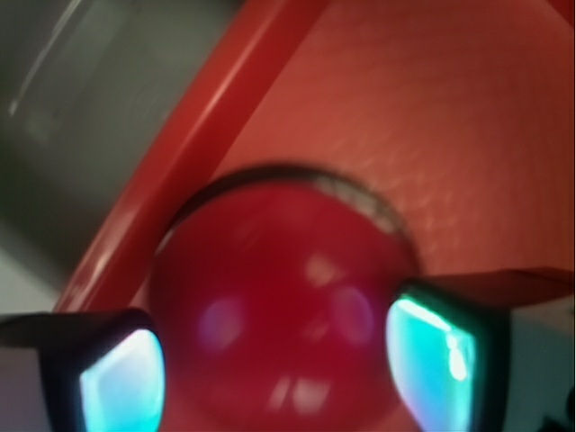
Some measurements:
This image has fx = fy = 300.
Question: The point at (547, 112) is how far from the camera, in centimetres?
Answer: 9.7 centimetres or so.

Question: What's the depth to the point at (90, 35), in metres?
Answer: It's 0.117 metres away.

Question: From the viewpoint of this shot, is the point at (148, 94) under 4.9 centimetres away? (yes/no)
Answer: No.

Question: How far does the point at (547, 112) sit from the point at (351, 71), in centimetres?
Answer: Estimated: 7.4 centimetres.

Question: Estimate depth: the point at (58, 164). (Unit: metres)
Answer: Roughly 0.121 metres from the viewpoint.

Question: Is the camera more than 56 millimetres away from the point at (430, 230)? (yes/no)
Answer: Yes.

